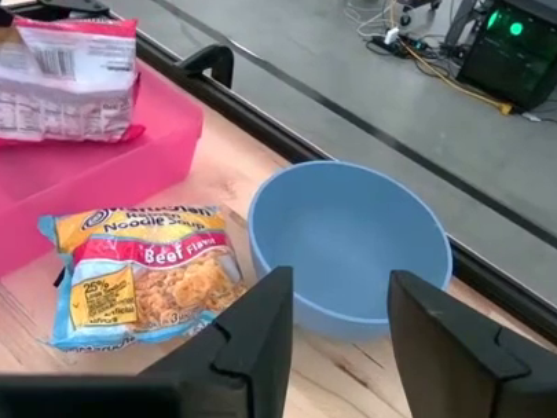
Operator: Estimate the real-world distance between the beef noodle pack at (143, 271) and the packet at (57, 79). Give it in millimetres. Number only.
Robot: 189
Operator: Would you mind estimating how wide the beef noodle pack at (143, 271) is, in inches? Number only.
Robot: 4.4
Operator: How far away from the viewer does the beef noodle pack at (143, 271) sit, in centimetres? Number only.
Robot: 28.7
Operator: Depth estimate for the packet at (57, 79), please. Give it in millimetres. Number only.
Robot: 361
